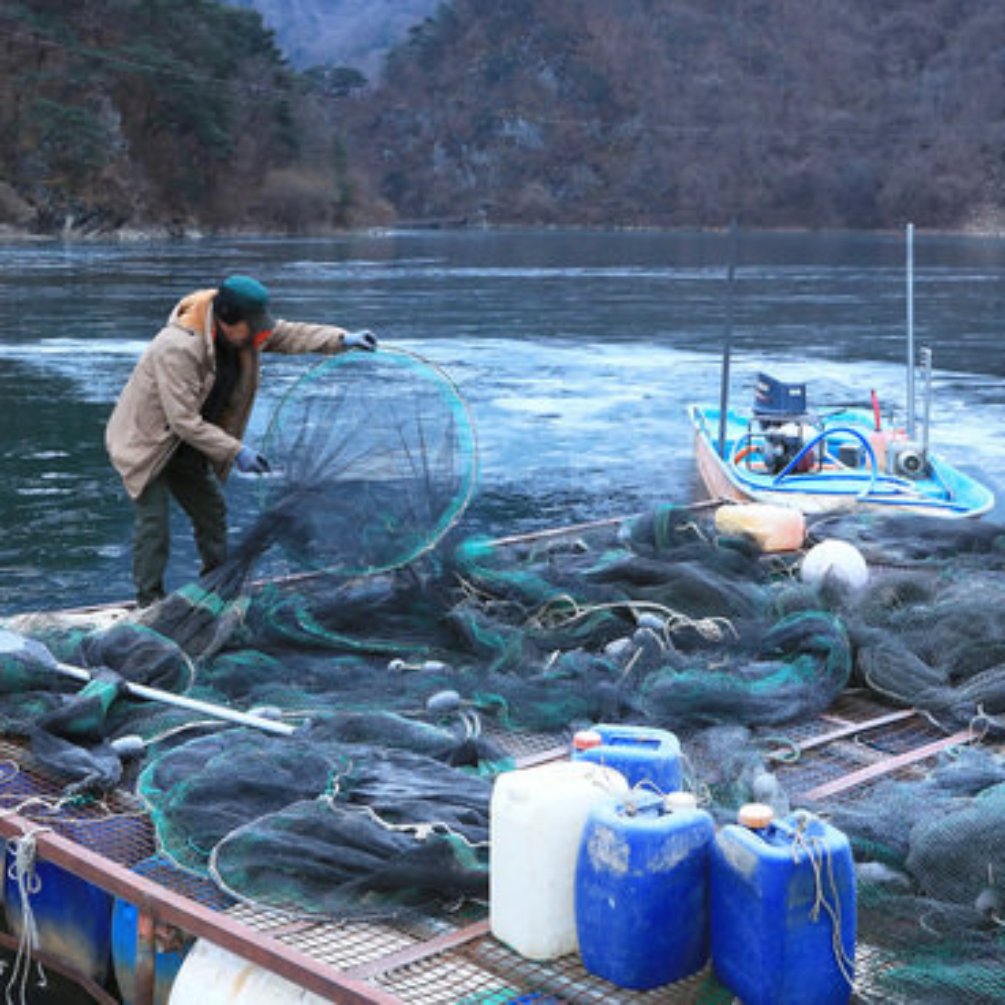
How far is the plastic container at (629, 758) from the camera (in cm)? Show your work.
Edges: (572, 744), (684, 766)
Physical span ≈ 31.7 cm
Span in pixels = √((684 − 572)² + (766 − 744)²) = 114 px
Focal length ≈ 1600 px
Distance from the camera = focal length × physical span / span in pixels = 1600 × 31.7 / 114 = 444.9 cm
